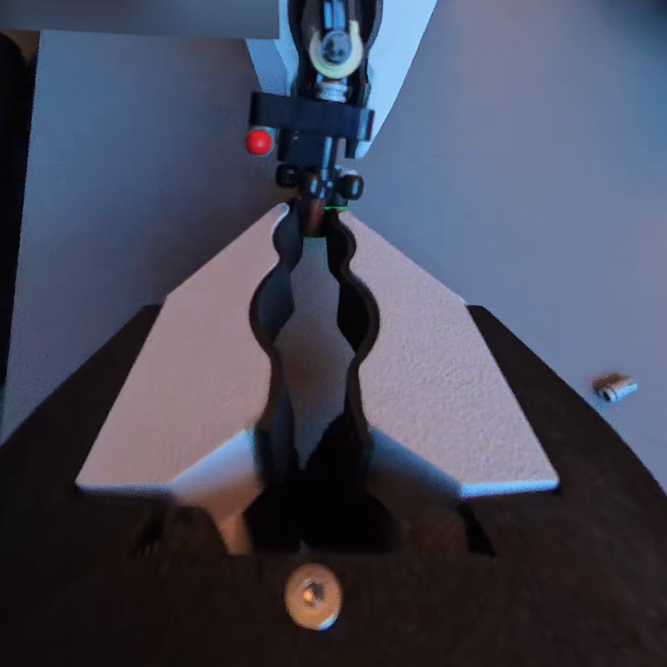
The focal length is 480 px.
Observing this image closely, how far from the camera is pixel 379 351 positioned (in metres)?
0.09

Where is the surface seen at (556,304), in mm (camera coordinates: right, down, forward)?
(73, -11, 162)

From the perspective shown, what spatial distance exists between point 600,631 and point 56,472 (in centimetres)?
6.6

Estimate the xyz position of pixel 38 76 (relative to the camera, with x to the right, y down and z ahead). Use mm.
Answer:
(-127, -112, 191)

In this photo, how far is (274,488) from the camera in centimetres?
15.7

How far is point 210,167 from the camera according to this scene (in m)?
0.18

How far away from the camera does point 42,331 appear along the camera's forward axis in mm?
170

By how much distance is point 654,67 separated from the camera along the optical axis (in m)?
0.18

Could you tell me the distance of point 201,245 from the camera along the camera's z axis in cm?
17.3

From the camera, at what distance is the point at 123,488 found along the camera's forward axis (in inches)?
2.63

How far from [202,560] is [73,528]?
19 mm

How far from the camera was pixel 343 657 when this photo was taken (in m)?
0.05

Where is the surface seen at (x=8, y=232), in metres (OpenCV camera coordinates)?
(-0.183, -0.058, 0.261)

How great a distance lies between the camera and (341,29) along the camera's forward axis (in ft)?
0.34
